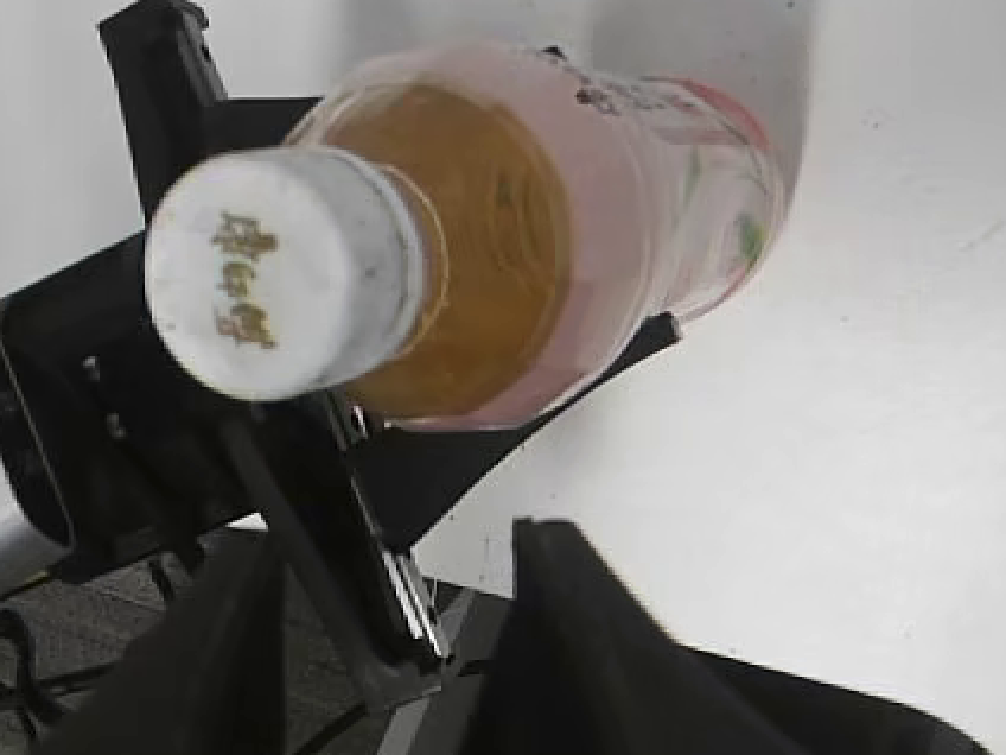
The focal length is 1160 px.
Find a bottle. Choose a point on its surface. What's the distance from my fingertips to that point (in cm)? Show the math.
Where the fingertips would meet: at (397, 612), depth ~ 12.1 cm
Bottle: at (463, 233), depth ~ 14.3 cm
Forward = object depth - fingertip depth = 14.3 - 12.1 = 2.2 cm
Right of the fingertips ~ 0.8 cm
Down from the fingertips ~ -4.2 cm
Straight-line distance = sqrt(forward**2 + right**2 + down**2) = sqrt(2.2**2 + 0.8**2 + (-4.2)**2) = 4.8 cm
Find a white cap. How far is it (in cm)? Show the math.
Pixel: (285, 255)
Edge pixels: (149, 289), (424, 255)
Size in the image = sqrt((424 - 149)**2 + (289 - 255)**2) = 277 px
Physical size ~ 3.1 cm
Depth = focal length * physical size / size in the image = 1160 * 3.1 / 277 = 13.0 cm
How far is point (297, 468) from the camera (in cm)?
23.4
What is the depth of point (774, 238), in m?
0.304
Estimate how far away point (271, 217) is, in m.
0.123
